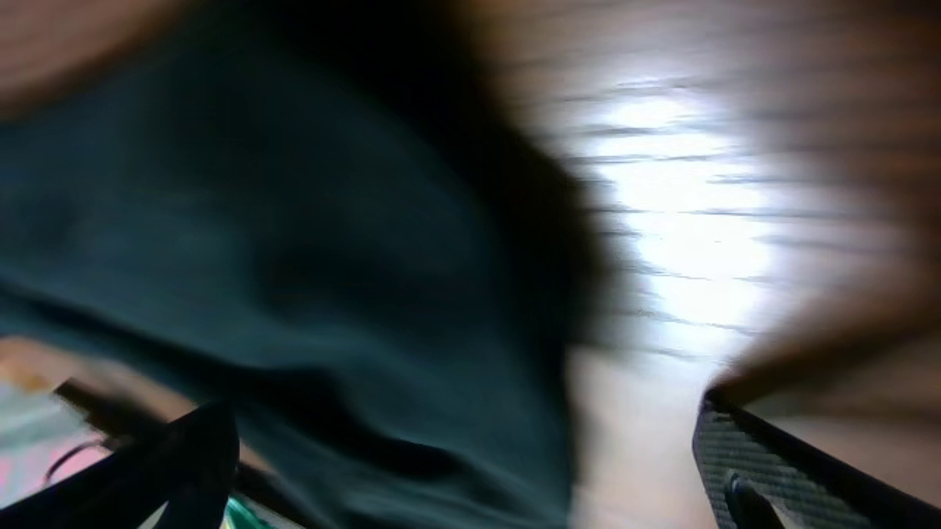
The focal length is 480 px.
Input: Does the black fabric seen at (269, 243) appear on the left or right relative to the tool tip? Use a full sentence.
Output: The black fabric seen at (269, 243) is positioned to the gripper's left.
Input: For the tool to point directly at the black fabric seen at (269, 243), does it move up or down in the camera picture? Use a full sentence.
Output: Going by the hand-eye camera, the hand must shift toward the black fabric seen at (269, 243) up.
Input: How far ahead of the fingertips, in the direction they point, is the black fabric seen at (269, 243)? Use a full sentence.
Output: In the pointing direction, the distance still to close between the jaws and the black fabric seen at (269, 243) is 0.032 metres.
